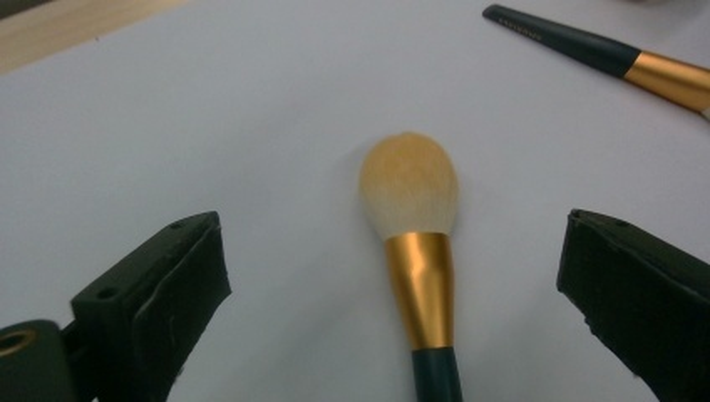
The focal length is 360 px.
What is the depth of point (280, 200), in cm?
18.7
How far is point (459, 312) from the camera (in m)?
0.16
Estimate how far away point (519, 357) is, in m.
0.15
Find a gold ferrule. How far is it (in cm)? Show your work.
Pixel: (421, 262)
Edge pixels: (415, 233), (433, 348)
Size in pixels = √((433 − 415)² + (348 − 233)²) = 116 px
Physical size ≈ 4.4 cm
Distance from the camera = focal length × physical size / size in pixels = 360 × 4.4 / 116 = 13.7 cm
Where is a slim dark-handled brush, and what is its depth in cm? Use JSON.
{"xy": [677, 79], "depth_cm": 20.3}
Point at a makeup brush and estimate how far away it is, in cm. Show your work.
Pixel: (407, 175)
Edge pixels: (407, 133), (412, 362)
Size in pixels = √((412 − 407)² + (362 − 133)²) = 229 px
Physical size ≈ 9.8 cm
Distance from the camera = focal length × physical size / size in pixels = 360 × 9.8 / 229 = 15.4 cm
